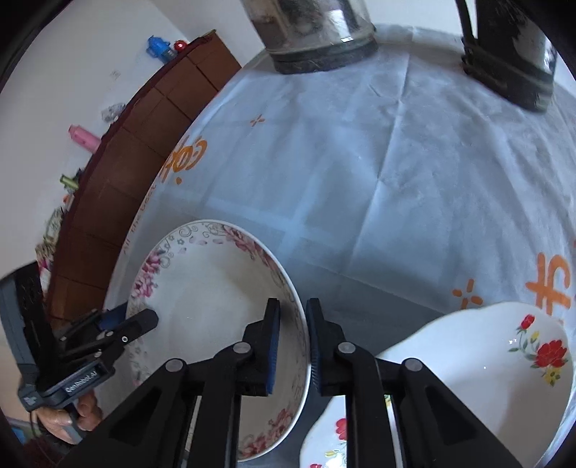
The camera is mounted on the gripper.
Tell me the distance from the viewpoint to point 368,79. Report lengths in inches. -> about 7 in
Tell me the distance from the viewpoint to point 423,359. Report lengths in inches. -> about 3 in
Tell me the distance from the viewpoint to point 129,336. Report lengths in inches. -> about 5 in
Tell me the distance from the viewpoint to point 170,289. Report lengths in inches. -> about 7 in
